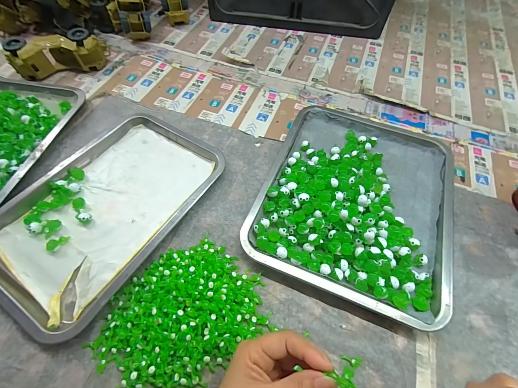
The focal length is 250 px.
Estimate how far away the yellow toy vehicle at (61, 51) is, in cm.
50.7
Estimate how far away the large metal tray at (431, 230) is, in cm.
36.8
